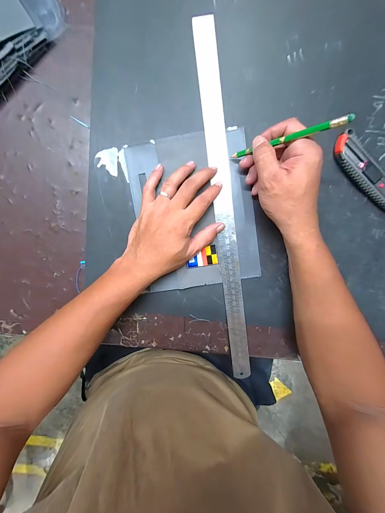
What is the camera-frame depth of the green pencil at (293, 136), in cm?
24.3
